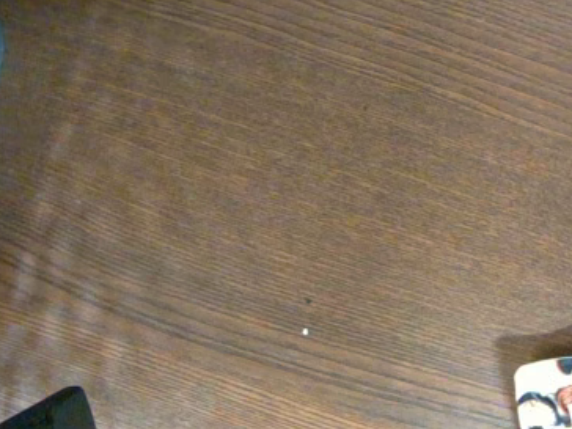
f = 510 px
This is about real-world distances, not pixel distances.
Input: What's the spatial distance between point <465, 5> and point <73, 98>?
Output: Around 22.2 centimetres.
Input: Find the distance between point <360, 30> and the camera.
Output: Around 27.9 centimetres.
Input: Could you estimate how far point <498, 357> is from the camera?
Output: Around 25.5 centimetres.
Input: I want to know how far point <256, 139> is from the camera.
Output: Around 28.3 centimetres.
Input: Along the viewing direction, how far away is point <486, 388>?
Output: Around 25.5 centimetres.
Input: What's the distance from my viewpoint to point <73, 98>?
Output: Around 29.9 centimetres.
